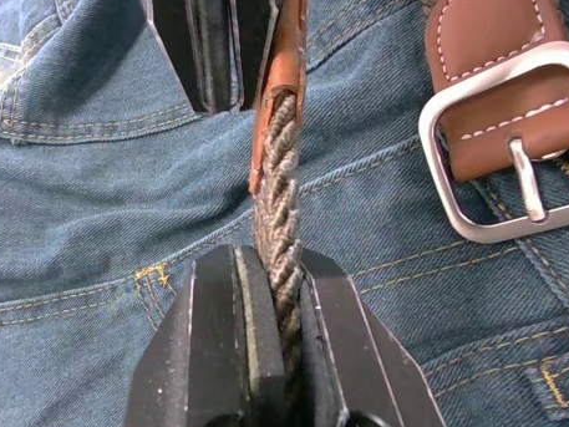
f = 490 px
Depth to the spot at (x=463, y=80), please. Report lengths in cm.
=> 13.4 centimetres.
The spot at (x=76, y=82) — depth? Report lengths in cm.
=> 24.1 centimetres.
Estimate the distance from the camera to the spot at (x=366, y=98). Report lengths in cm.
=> 16.2 centimetres.
